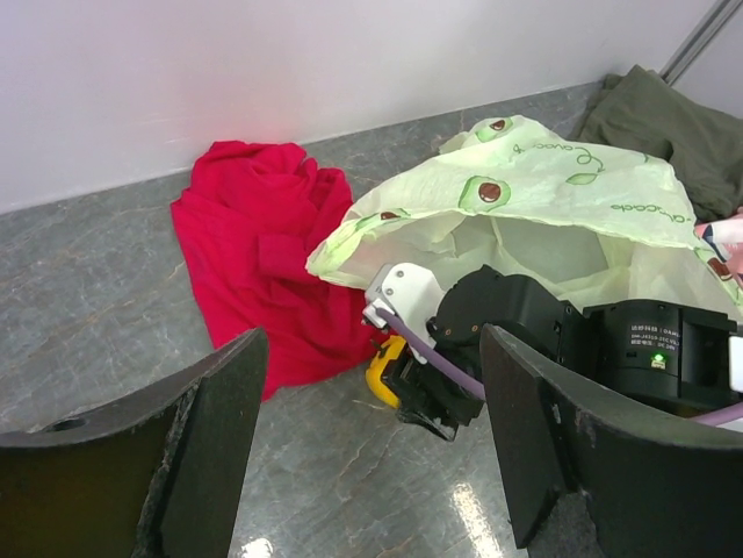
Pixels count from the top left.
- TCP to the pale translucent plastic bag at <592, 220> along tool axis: 0.232 meters
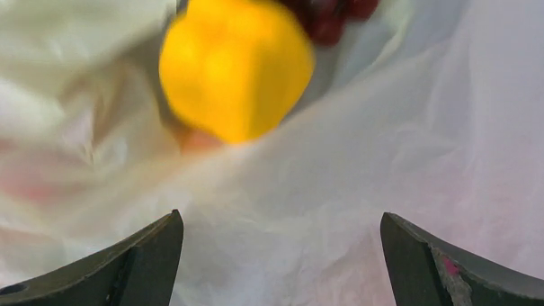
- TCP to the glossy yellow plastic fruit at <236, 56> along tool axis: 0.052 meters
